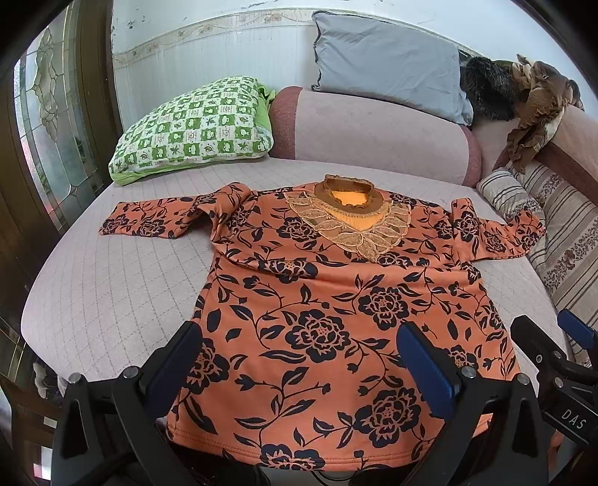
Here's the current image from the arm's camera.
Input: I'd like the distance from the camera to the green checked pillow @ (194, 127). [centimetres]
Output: Around 50.1 centimetres.
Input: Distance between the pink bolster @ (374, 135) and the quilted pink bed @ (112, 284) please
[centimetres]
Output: Around 76.3 centimetres.
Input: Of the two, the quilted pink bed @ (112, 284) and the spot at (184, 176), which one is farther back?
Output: The spot at (184, 176).
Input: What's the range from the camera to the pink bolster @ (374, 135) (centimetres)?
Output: Around 61.5 centimetres.
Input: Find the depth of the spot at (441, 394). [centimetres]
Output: Around 6.3 centimetres.
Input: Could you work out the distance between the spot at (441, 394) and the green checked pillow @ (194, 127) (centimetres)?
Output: Around 67.8 centimetres.
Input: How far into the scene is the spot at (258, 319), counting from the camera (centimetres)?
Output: Around 26.6 centimetres.
